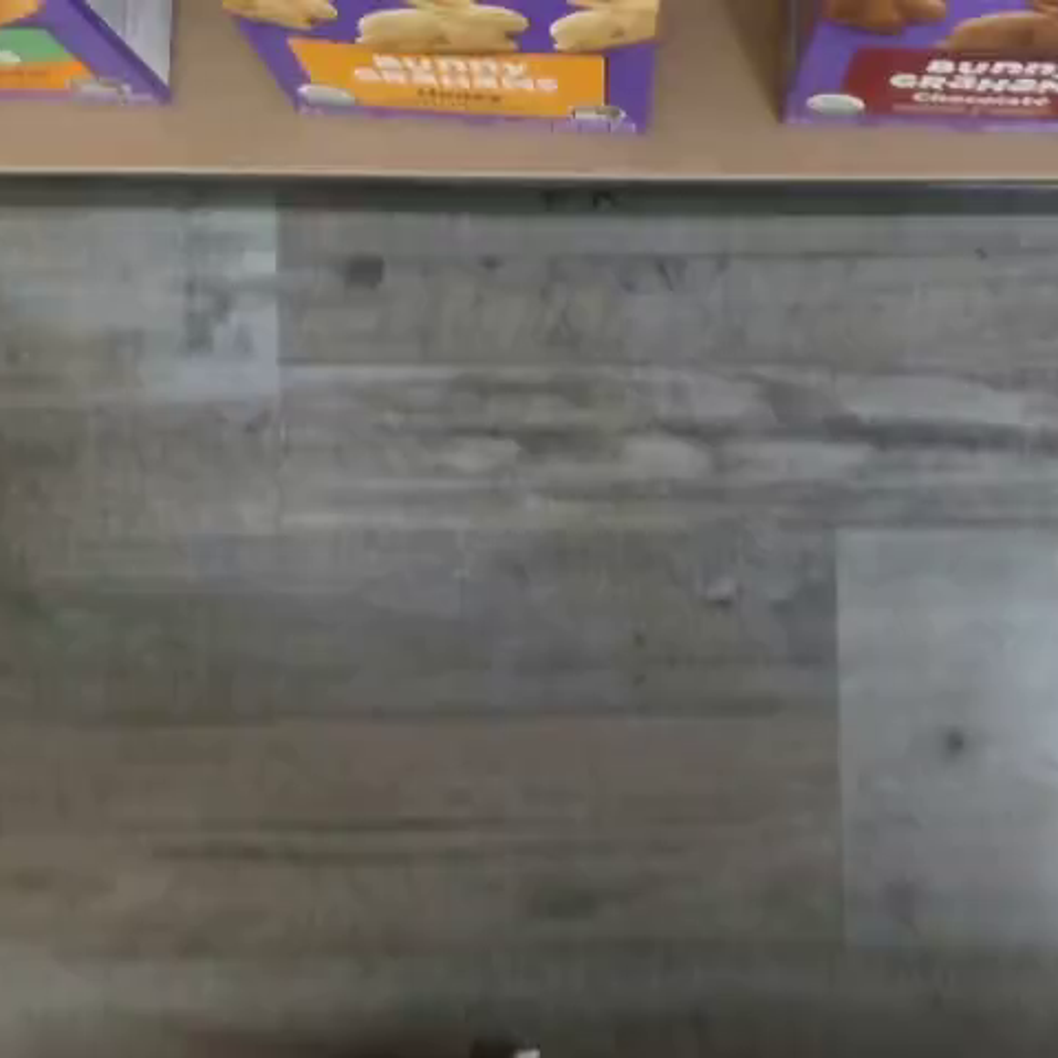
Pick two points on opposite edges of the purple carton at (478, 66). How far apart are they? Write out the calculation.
Actual size ≈ 13.4 cm
Opposite edges: (270, 66), (651, 66)
Size in pixels = 651 − 270 = 381 px
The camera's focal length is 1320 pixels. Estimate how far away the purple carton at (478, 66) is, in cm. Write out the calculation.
Depth = focal length × actual size ÷ size in pixels = 1320 × 13.4 ÷ 381 = 46.4 cm
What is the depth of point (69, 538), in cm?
58.4
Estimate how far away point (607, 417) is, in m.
0.591
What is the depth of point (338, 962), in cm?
58.4
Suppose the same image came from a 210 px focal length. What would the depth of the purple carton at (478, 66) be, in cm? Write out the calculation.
Depth = focal length × actual size ÷ size in pixels = 210 × 13.4 ÷ 381 = 7.4 cm
